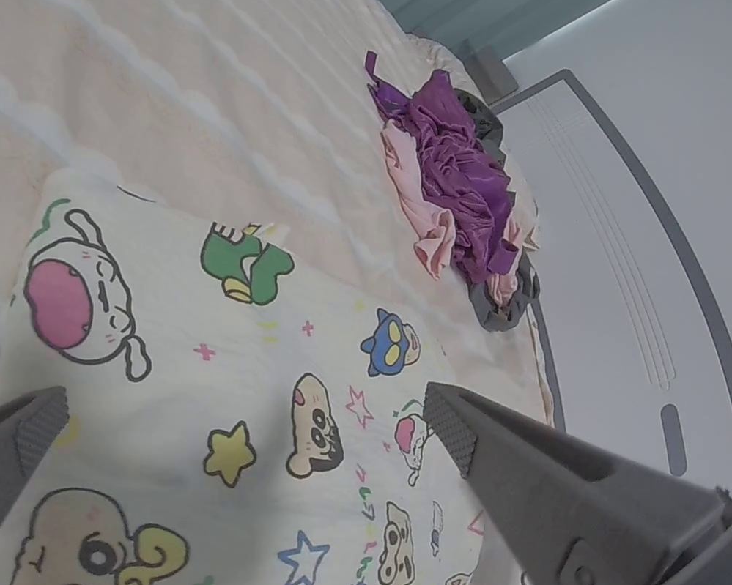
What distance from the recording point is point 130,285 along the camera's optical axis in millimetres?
114

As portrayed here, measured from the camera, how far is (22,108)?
3.71 inches

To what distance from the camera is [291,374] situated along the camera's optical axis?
16.9 cm

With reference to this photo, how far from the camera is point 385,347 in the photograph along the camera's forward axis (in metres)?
0.245

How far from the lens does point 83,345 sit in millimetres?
97

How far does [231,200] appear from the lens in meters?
0.191

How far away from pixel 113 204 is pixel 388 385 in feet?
0.601

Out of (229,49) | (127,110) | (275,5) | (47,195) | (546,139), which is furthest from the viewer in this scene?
(546,139)

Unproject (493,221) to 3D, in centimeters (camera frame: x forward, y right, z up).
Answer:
(47.1, 15.8, 8.1)

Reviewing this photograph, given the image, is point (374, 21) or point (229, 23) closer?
point (229, 23)

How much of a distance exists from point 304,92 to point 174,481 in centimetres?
31.5

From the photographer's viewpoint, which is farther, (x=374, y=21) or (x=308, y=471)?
(x=374, y=21)

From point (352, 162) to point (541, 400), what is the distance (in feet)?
2.582

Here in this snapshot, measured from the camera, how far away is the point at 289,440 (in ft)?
0.499

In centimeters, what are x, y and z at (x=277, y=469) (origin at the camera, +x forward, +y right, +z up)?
(13.8, -3.0, -6.7)

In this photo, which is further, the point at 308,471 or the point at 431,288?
the point at 431,288

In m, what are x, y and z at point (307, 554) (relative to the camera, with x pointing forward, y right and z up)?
(0.131, -0.015, -0.097)

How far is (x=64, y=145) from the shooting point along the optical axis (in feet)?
0.360

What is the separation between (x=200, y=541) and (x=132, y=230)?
106 millimetres

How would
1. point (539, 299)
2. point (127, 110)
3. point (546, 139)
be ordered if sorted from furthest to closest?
point (546, 139), point (539, 299), point (127, 110)

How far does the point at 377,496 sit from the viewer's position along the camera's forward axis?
18.8 cm

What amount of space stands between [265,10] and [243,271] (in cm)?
30.9
